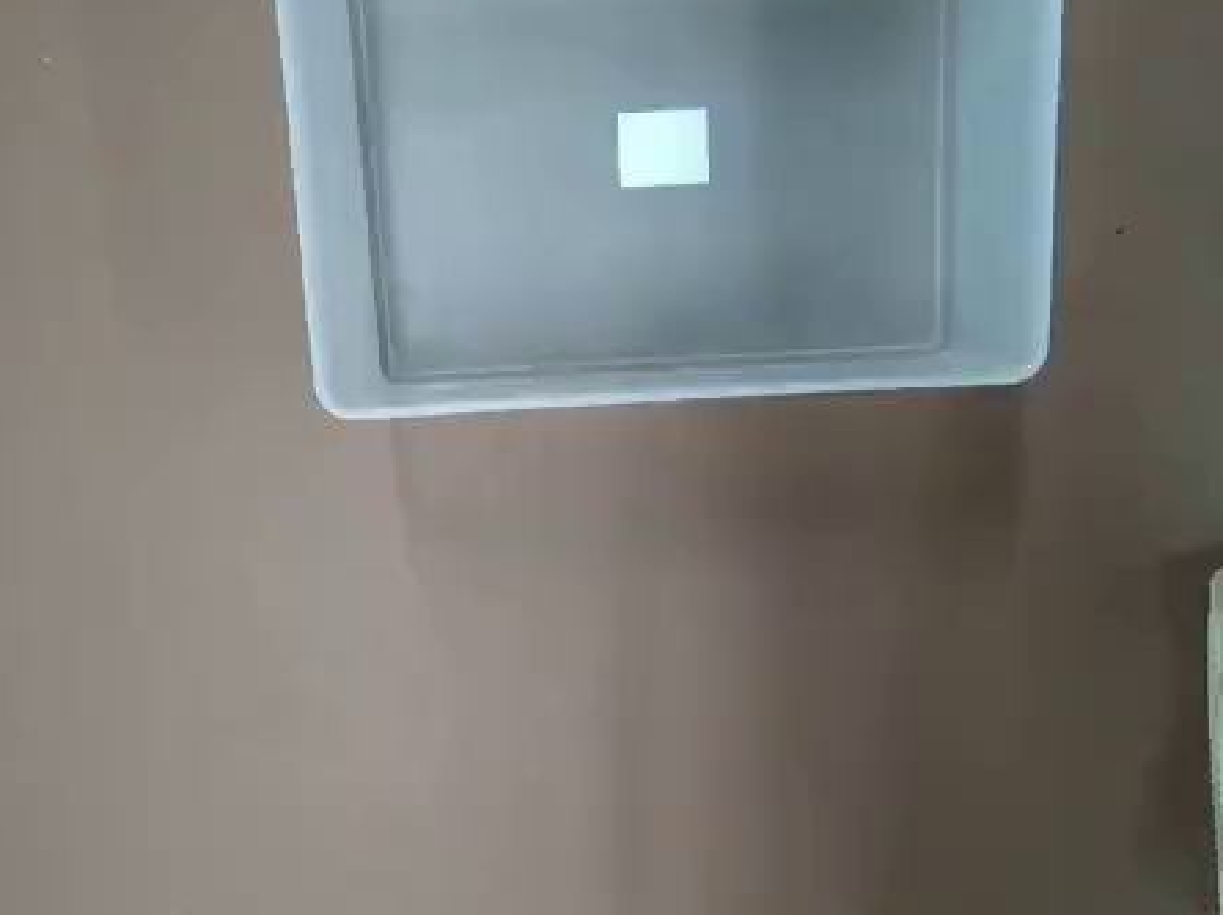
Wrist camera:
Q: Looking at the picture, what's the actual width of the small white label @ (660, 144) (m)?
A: 0.045 m
